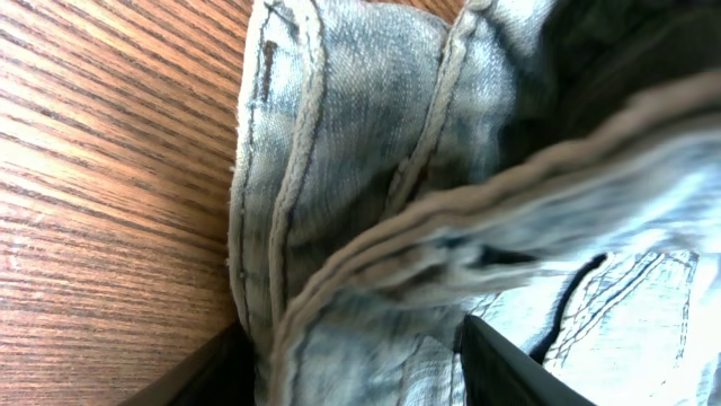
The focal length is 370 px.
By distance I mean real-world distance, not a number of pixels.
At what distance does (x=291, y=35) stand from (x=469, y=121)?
4.4cm

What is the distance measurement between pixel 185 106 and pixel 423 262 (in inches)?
2.43

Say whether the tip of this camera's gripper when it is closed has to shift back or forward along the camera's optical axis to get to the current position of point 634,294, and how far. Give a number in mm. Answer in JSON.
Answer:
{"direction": "forward", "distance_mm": 36}

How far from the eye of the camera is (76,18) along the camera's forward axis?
0.060 meters

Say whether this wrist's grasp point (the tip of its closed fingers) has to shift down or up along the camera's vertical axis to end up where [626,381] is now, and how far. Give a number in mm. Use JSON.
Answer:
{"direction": "down", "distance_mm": 42}

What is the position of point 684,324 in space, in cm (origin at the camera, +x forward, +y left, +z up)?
(15.4, -13.7, -5.1)

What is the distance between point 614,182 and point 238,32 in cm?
8.7

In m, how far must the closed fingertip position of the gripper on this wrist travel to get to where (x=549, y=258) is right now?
0.057

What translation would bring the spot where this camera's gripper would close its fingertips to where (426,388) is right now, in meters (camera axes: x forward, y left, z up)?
(0.013, -0.020, -0.021)

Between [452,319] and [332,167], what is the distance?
56 millimetres

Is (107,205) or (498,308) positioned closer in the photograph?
(107,205)

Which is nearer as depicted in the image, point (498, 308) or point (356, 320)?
point (356, 320)

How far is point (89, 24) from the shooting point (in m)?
0.061

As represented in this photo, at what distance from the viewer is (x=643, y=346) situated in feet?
0.482

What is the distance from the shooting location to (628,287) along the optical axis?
5.06 inches

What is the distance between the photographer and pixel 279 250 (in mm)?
83

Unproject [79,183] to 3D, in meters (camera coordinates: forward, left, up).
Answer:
(0.068, 0.053, 0.004)

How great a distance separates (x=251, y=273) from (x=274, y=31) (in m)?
0.052

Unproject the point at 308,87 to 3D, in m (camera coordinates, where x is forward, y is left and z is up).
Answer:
(0.074, 0.011, 0.024)

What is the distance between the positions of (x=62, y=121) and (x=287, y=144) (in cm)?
4.0

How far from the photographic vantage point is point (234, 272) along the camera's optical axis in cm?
8.4

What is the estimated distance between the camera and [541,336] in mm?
121

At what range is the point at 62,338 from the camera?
0.248 ft

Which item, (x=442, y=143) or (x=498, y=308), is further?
(x=498, y=308)

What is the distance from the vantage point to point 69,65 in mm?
62
